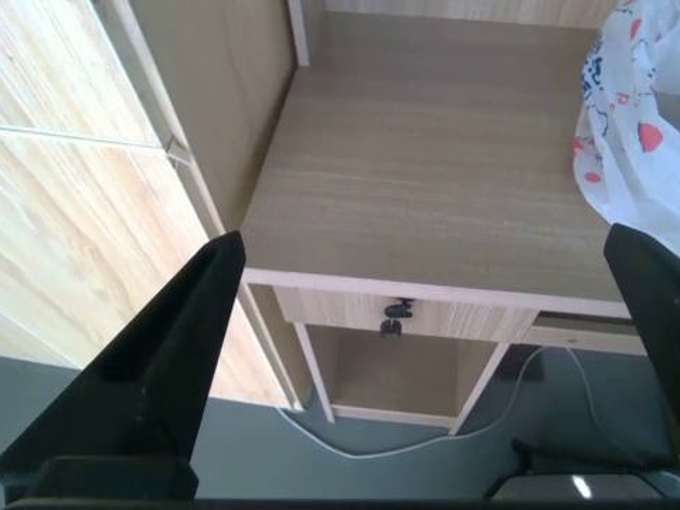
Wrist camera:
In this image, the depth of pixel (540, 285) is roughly 42.1 centimetres.
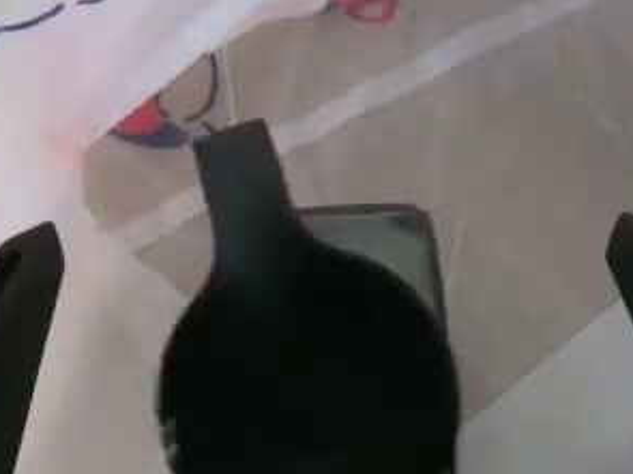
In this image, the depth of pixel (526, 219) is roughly 19.3 centimetres.
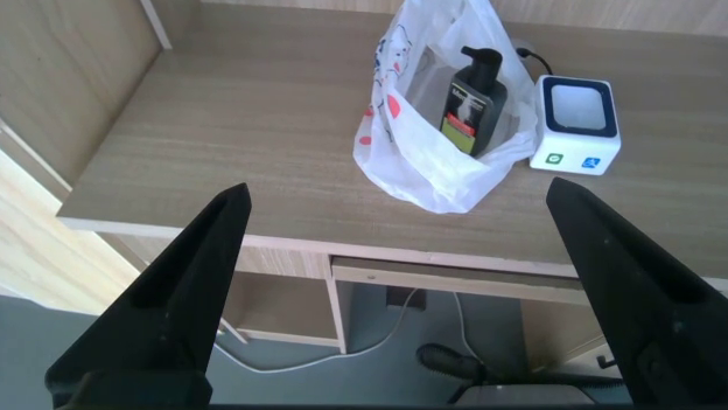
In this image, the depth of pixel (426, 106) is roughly 55.1 centimetres.
